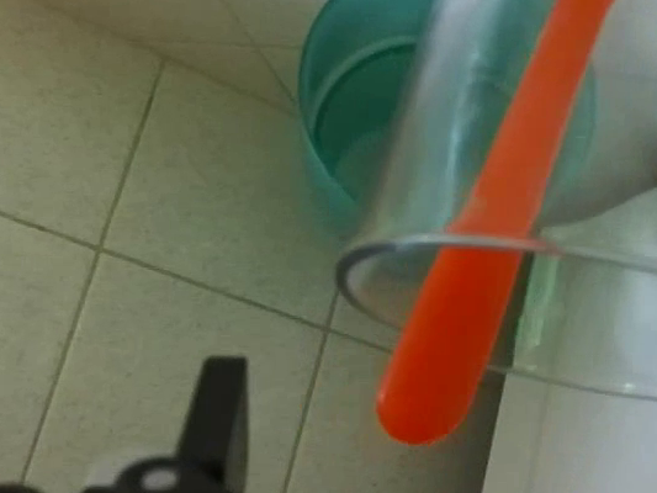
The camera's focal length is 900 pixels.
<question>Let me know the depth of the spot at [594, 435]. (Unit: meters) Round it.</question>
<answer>0.33 meters</answer>
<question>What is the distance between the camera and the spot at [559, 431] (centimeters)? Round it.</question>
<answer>36 centimeters</answer>
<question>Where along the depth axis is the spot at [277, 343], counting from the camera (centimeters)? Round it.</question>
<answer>40 centimeters</answer>
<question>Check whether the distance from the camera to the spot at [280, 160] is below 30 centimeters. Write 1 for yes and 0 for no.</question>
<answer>0</answer>
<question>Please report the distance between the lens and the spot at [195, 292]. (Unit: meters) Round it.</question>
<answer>0.39 meters</answer>
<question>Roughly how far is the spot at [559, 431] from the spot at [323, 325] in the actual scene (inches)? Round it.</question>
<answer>5 inches</answer>
